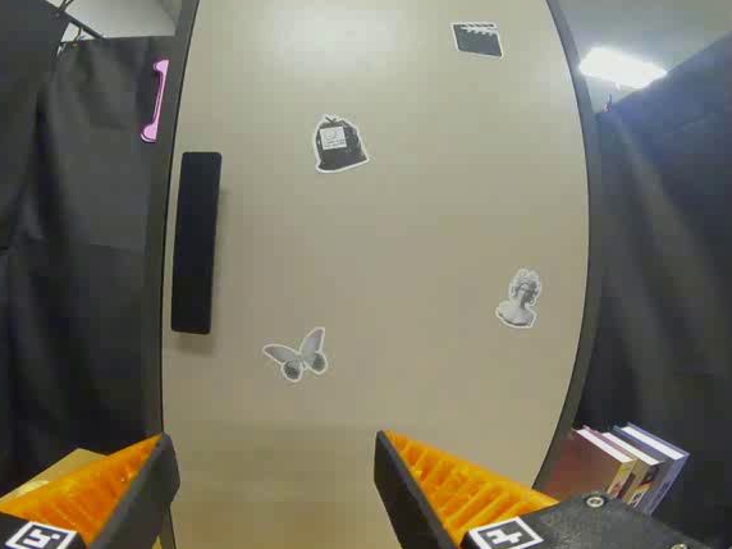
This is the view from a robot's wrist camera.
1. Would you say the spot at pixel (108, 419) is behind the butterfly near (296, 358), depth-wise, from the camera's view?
yes
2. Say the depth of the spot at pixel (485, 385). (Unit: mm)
313
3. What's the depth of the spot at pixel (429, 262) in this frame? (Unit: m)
0.303
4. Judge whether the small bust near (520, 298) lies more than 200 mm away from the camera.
yes
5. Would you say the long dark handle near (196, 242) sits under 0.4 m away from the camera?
yes
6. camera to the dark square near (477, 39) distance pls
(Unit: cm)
30.1
